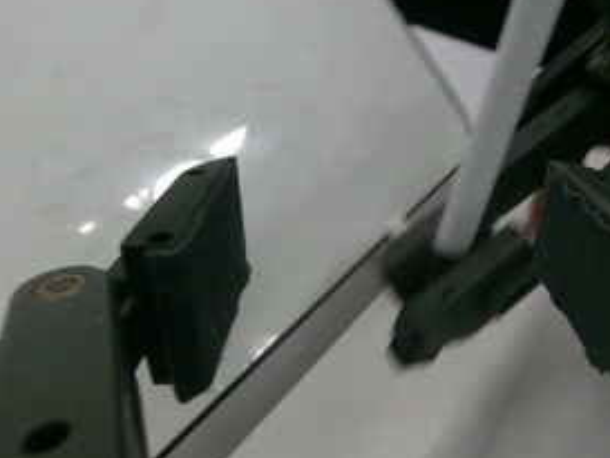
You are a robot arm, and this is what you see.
Point to the whiteboard.
(112, 94)

Along the viewing direction, how far away is pixel (358, 418)? No need to be exact.
Maybe 23 centimetres.

